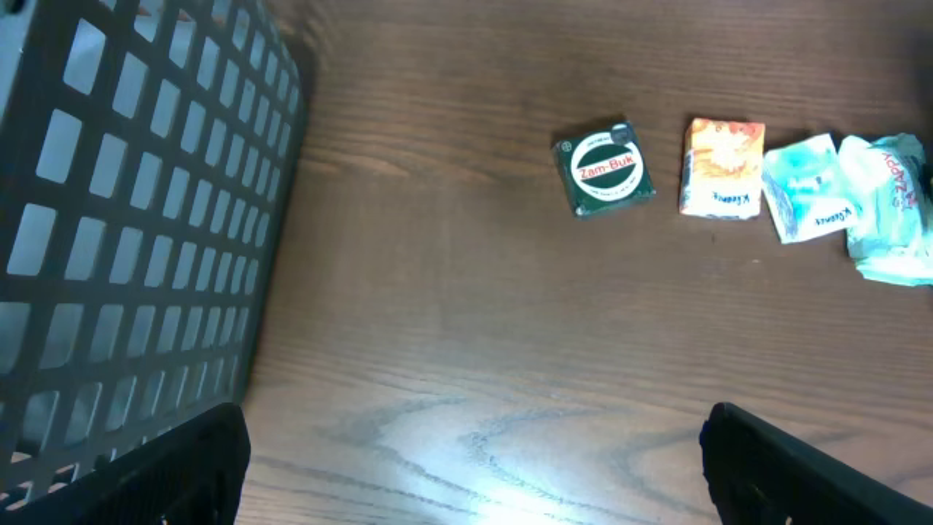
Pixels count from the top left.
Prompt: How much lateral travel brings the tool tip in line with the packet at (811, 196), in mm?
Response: Approximately 255 millimetres to the right.

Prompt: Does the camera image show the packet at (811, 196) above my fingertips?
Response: Yes.

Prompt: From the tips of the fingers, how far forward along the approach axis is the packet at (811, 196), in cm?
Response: The packet at (811, 196): 26.7 centimetres.

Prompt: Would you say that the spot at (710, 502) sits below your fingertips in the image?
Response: Yes.

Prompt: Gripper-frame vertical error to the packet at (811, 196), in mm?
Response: Move the gripper 37 millimetres down.

